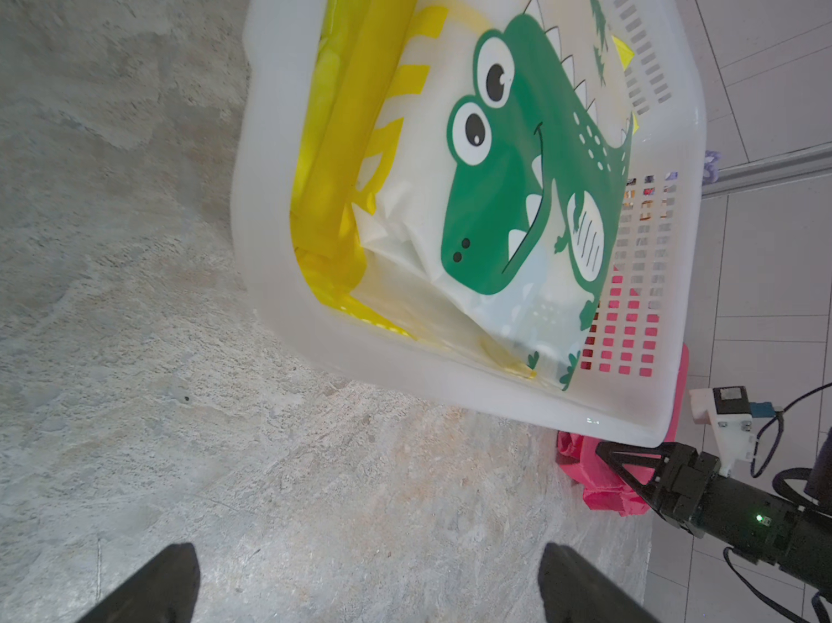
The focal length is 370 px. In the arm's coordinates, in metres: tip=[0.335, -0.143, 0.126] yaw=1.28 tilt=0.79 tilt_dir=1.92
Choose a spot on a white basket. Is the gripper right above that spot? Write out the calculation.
White basket: at (428, 383)
Going straight down, the gripper lands at: (230, 445)
Gap right in the picture ≈ 0.029 m
Gap up in the picture ≈ 0.037 m
Picture right, in the arm's axes = (cos(yaw), sin(yaw)) = (cos(1.28), sin(1.28)) = (0.287, 0.958)
Picture up, in the arm's axes = (-sin(yaw), cos(yaw)) = (-0.958, 0.287)
Move = gap right × picture right + gap up × picture up = 0.029 × (0.287, 0.958) + 0.037 × (-0.958, 0.287) = (-0.027, 0.038) m
Goal = tip + move = (0.335, -0.143) + (-0.027, 0.038) = (0.308, -0.105) m
Length of the move = √((-0.027)² + 0.038²) = 0.047 m
Lined up (within 0.02 m)? 0.047 ≥ 0.02, so no
